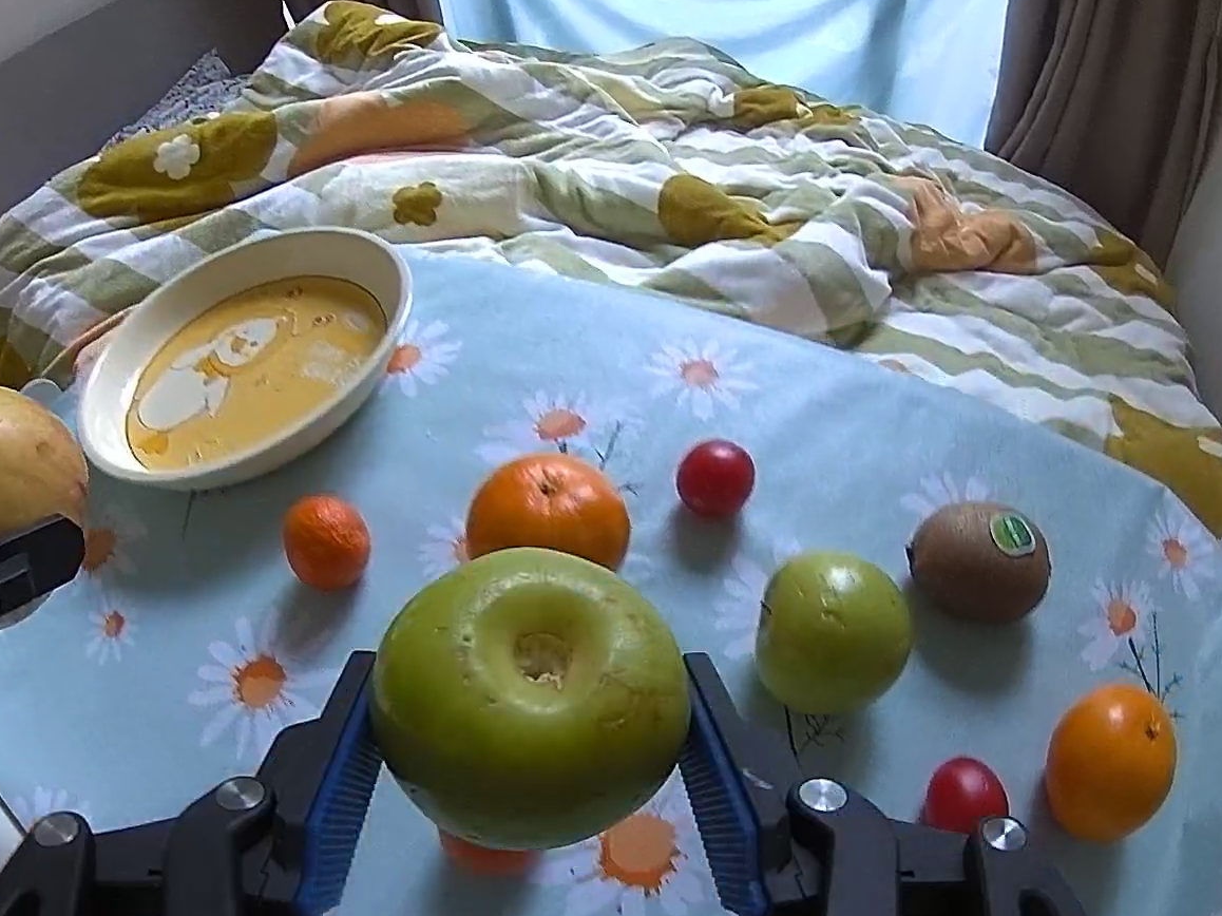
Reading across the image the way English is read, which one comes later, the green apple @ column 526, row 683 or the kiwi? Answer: the kiwi
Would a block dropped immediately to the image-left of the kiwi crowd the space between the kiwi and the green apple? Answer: yes
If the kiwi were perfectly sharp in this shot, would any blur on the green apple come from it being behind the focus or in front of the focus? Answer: in front of the focus
